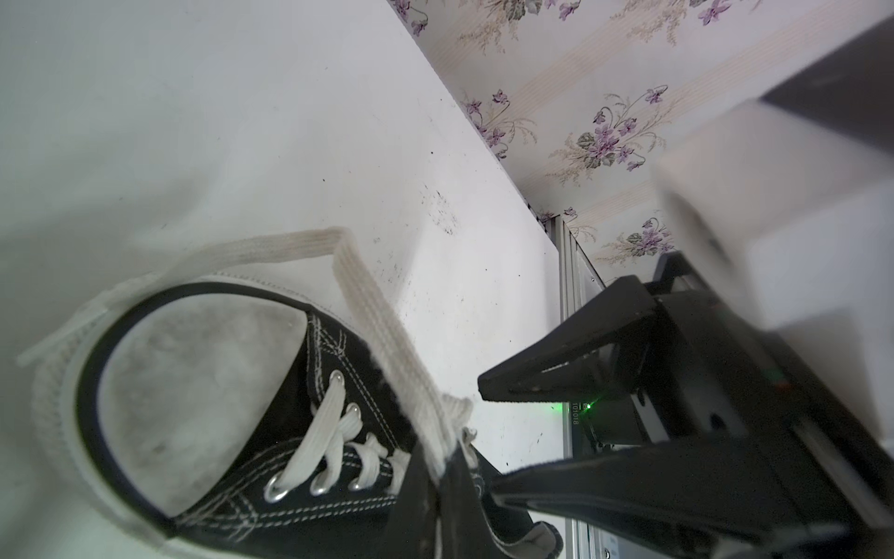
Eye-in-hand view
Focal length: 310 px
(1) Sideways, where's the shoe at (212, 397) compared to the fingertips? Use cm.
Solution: About 6.9 cm to the left.
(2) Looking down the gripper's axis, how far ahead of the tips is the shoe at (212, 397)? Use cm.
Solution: I'd say 0.7 cm.
